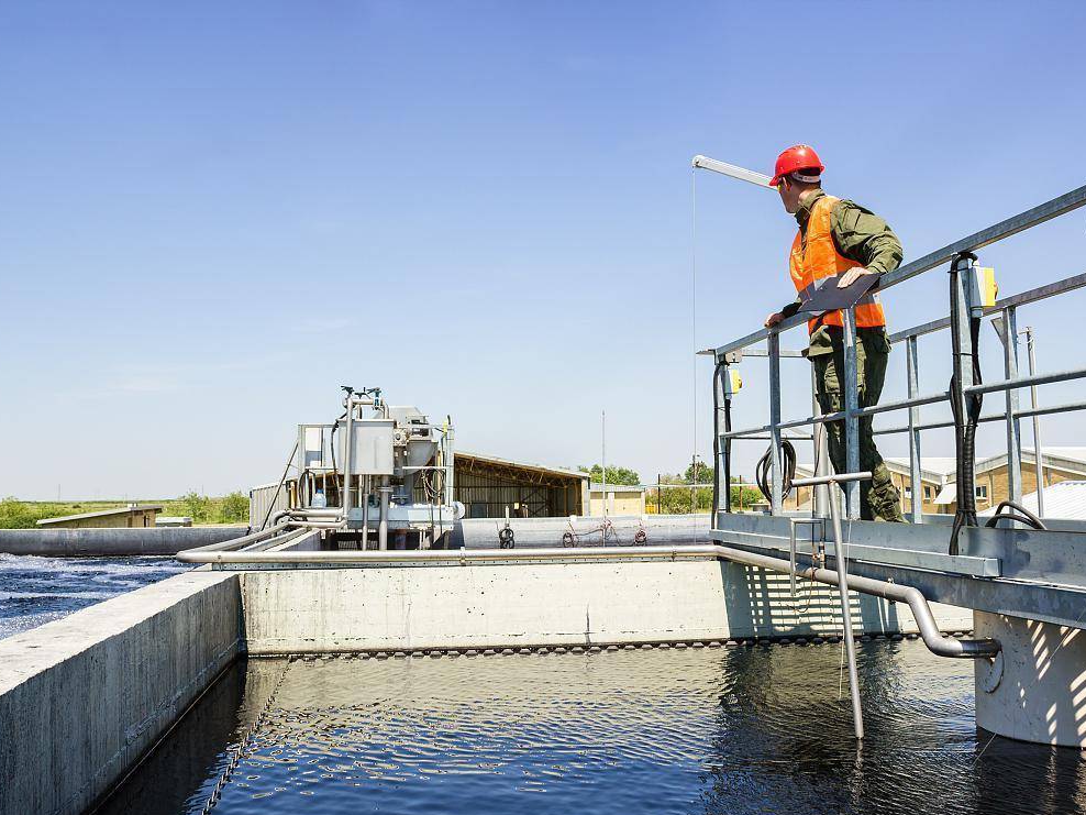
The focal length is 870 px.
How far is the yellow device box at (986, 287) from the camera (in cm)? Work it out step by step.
Endpoints: (982, 266), (986, 309)
Actual span ≈ 26.9 cm
Span in pixels = sqrt((986 - 982)^2 + (309 - 266)^2) = 43 px
Distance from the camera = focal length * actual span / span in pixels = 870 * 26.9 / 43 = 544.3 cm
